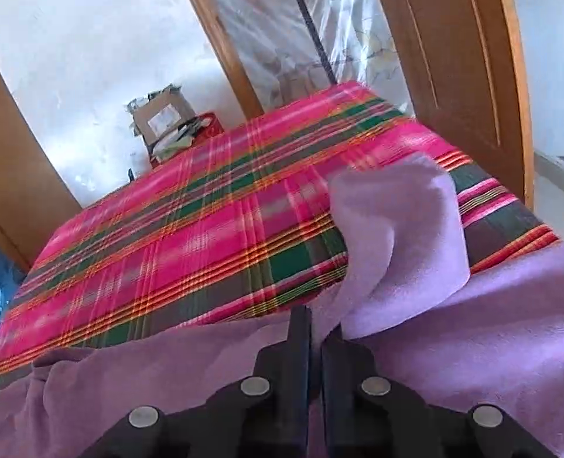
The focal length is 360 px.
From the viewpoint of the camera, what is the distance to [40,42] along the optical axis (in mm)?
1177

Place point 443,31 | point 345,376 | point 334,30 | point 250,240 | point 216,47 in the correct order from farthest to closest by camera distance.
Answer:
point 334,30 → point 216,47 → point 443,31 → point 250,240 → point 345,376

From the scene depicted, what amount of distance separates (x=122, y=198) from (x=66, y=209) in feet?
3.567

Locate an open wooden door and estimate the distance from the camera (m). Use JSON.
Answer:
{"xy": [436, 3], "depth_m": 0.985}

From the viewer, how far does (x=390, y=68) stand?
1746mm

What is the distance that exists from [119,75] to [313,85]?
0.964 metres

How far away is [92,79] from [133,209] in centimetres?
111.5

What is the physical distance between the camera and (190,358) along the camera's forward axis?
0.827ft

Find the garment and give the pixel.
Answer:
(401, 254)

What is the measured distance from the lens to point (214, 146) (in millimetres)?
663

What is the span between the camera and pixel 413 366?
18.2 cm

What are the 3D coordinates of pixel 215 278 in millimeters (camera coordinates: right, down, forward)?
(-65, 48, 344)

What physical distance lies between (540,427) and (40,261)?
82.9cm

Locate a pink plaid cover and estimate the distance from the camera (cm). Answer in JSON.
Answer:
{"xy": [202, 231], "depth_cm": 42.5}

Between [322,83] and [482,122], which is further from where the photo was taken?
[322,83]

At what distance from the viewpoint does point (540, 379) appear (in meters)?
0.140

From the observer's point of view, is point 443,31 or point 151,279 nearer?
point 151,279

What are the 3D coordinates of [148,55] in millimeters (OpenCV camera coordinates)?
(-575, -717, 1313)

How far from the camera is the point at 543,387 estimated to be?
13.6 centimetres

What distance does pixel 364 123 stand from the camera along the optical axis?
47.5 centimetres
